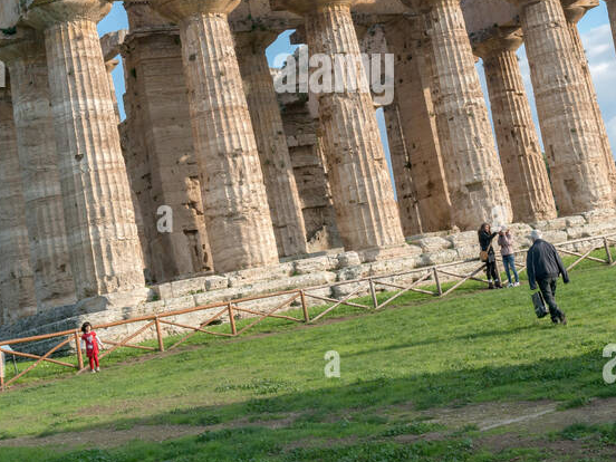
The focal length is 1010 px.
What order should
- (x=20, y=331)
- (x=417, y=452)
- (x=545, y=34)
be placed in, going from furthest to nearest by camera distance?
1. (x=545, y=34)
2. (x=20, y=331)
3. (x=417, y=452)

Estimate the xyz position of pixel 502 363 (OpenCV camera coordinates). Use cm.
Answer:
(267, 180, 1400)

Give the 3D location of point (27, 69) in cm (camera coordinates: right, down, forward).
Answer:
(-797, -459, 2850)

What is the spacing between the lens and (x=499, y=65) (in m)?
38.9

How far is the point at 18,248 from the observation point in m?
31.7

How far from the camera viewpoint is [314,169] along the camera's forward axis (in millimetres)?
39997

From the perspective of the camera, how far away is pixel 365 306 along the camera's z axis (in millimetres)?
24604

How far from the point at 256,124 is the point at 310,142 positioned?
6.81 m

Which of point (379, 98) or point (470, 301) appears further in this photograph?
point (379, 98)

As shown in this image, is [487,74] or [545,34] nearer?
[545,34]

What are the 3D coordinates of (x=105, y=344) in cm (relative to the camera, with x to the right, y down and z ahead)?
(-456, 252, 2321)

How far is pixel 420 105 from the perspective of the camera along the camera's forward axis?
36.9 meters

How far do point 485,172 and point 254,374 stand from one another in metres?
15.0

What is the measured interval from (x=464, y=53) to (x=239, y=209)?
29.7 feet

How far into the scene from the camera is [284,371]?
660 inches

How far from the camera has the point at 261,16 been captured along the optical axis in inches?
1354

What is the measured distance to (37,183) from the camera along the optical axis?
28419mm

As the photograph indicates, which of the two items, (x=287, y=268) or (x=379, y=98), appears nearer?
(x=287, y=268)

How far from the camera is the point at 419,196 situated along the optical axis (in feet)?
124

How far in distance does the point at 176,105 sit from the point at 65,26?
338 inches

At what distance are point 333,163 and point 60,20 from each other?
8644 mm

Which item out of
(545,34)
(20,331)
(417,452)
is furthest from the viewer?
(545,34)

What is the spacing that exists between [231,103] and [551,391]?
662 inches
